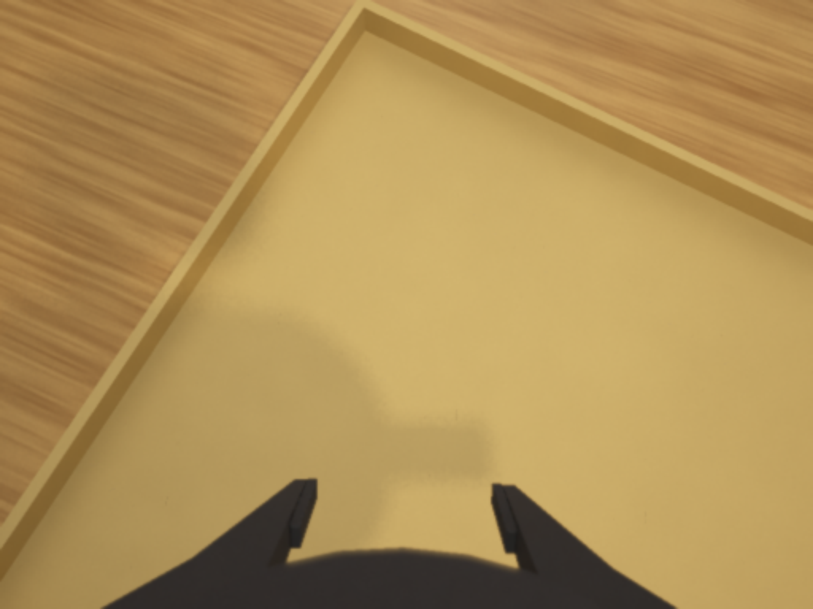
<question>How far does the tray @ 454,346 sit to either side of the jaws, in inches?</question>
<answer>right by 0.6 inches</answer>
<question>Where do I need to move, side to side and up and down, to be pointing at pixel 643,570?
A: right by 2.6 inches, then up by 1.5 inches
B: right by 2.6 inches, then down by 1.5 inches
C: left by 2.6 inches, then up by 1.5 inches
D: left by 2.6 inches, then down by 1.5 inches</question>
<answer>B</answer>
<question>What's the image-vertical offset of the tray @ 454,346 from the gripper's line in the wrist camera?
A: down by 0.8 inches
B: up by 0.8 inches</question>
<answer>B</answer>
